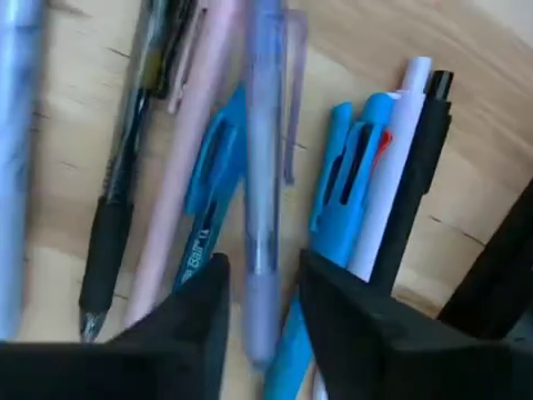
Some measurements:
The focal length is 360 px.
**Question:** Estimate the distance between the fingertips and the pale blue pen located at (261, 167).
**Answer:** 2.9 cm.

